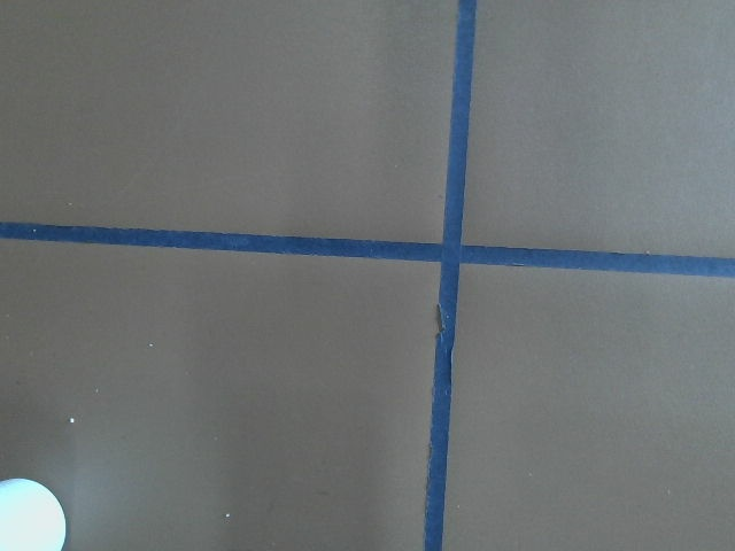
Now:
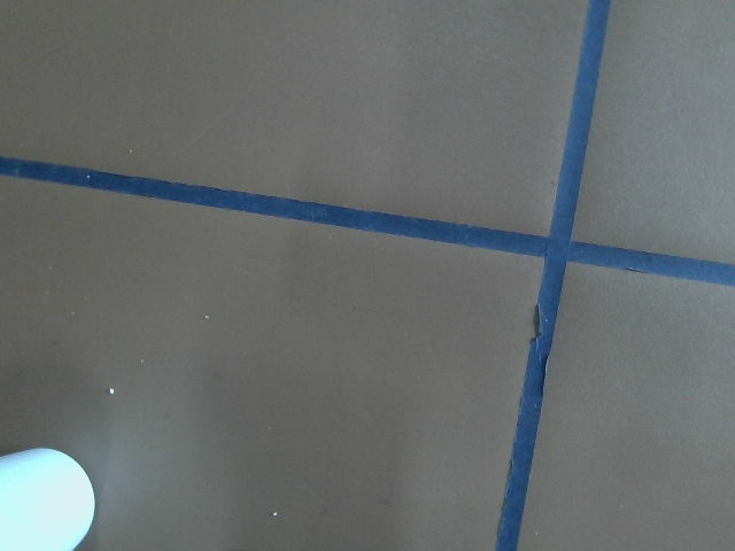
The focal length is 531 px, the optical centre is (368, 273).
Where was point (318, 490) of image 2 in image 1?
[264, 489]
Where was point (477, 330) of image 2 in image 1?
[388, 331]
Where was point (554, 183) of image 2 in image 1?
[441, 196]
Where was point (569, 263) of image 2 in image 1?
[461, 265]
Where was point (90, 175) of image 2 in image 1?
[35, 228]
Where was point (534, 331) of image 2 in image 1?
[438, 327]
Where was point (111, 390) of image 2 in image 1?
[72, 420]
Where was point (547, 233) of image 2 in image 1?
[440, 240]
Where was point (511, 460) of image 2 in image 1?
[430, 444]
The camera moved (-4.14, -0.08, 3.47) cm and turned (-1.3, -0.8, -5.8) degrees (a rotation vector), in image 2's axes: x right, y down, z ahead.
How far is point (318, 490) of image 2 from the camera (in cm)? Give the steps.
Same point in image 1: (264, 489)
Lens distortion: small
Without the rotation = (264, 489) rotated by (1.3, 0.8, 5.8) degrees = (252, 463)
Disparity in x = 252 - 318 = -66 px
Pixels from centre = 252 - 368 = -116 px
Depth = (focal length × move right - pixels from centre × move ahead) / disparity = (531 × (-4.14) - (-116) × 3.47) / (-66) = (-2198.34 - (-402.52)) / (-66) = -1795.82 / (-66) = 27.2 cm
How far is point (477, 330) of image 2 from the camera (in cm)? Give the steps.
Same point in image 1: (388, 331)
Lens distortion: small
Without the rotation = (388, 331) rotated by (1.3, 0.8, 5.8) degrees = (390, 321)
Disparity in x = 390 - 477 = -87 px
Pixels from centre = 390 - 368 = 22 px
Depth = (focal length × move right - pixels from centre × move ahead) / disparity = (531 × (-4.14) - 22 × 3.47) / (-87) = (-2198.34 - 76.34) / (-87) = -2274.68 / (-87) = 26.1 cm
